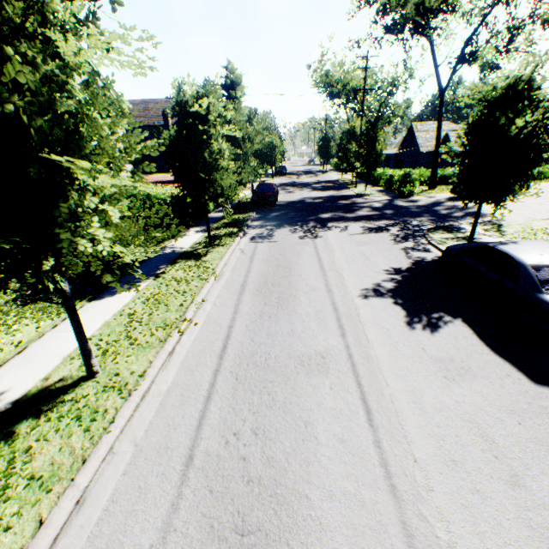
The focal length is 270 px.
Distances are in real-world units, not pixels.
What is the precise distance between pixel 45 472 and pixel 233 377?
2882 mm

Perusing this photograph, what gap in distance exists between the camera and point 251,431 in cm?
424

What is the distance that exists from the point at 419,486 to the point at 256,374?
2.97 meters

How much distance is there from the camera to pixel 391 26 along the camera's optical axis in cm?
2105

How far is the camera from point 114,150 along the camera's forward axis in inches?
110

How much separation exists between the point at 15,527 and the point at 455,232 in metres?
16.6

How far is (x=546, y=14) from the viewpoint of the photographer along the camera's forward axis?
19.4 m

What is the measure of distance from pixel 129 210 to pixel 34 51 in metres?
15.6

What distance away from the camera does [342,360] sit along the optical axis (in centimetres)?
561

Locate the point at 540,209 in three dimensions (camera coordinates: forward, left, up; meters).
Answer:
(15.96, -15.49, 3.77)

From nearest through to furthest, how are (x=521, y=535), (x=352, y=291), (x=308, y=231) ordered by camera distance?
(x=521, y=535) → (x=352, y=291) → (x=308, y=231)

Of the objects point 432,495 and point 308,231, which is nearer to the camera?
point 432,495

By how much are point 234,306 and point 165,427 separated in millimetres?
3762

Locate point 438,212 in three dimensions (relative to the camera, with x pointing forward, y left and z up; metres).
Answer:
(18.25, -10.92, 4.13)

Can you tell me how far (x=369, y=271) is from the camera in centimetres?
969

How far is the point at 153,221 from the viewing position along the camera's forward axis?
5293mm

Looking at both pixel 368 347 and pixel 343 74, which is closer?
pixel 368 347

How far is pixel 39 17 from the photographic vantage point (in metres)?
2.70

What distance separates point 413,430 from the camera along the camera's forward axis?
4.18 metres

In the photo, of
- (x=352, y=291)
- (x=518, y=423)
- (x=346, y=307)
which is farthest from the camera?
(x=352, y=291)

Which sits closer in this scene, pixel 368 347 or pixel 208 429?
pixel 208 429

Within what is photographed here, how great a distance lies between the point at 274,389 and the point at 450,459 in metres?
2.75

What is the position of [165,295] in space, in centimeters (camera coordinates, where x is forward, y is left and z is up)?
(812, 324, -62)
